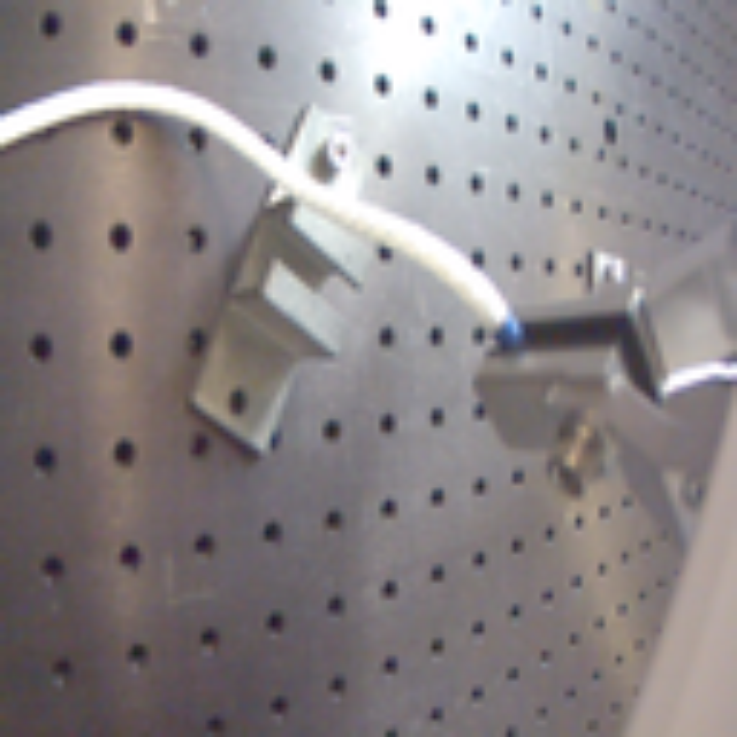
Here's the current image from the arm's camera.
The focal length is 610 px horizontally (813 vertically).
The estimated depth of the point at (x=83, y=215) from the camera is 16.0 centimetres.
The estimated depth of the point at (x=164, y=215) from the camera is 17.5 centimetres.
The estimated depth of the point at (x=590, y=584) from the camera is 30.9 centimetres.
